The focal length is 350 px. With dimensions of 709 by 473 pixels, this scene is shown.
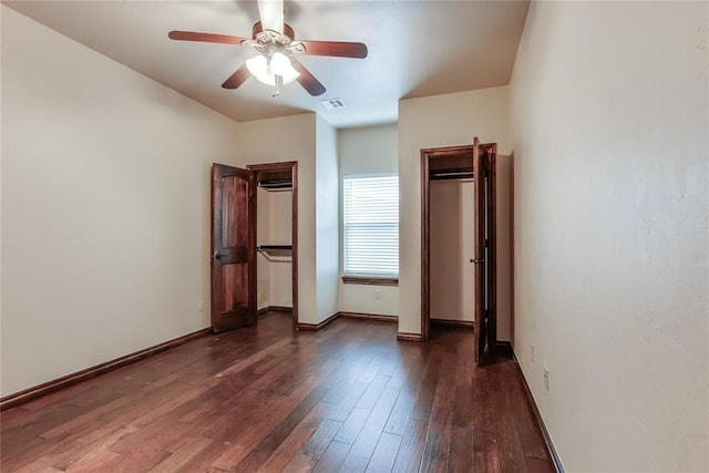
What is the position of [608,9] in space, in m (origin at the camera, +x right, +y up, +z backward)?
(0.80, 0.71, -1.08)

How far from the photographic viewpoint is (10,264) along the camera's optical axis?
2352mm

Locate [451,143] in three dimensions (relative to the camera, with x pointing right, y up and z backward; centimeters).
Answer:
(104, 100, -371)

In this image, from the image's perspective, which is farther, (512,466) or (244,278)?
(244,278)

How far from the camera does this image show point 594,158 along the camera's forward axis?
4.03 feet

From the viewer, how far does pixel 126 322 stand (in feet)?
10.4

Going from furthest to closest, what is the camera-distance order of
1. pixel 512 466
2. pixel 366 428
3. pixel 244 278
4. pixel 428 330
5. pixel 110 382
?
pixel 244 278
pixel 428 330
pixel 110 382
pixel 366 428
pixel 512 466

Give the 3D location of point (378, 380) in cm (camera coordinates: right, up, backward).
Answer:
(19, -115, -276)

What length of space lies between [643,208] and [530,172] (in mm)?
1648

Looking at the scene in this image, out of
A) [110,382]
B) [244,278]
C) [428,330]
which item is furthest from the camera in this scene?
[244,278]

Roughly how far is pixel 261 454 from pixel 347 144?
397 cm

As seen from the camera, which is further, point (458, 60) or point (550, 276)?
point (458, 60)

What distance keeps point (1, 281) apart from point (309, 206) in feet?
9.17

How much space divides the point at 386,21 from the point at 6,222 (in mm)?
2950

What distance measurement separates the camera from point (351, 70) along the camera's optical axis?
3180 millimetres

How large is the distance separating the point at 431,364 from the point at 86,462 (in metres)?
2.45

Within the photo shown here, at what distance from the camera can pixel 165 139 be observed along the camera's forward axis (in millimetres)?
3572

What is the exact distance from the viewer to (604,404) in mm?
1138

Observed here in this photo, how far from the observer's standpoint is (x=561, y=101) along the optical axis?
1.64m

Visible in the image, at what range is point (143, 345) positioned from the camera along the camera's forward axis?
10.8 feet

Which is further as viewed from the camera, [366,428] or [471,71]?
[471,71]

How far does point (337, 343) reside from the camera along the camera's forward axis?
3.73 metres

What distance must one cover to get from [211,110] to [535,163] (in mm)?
3659
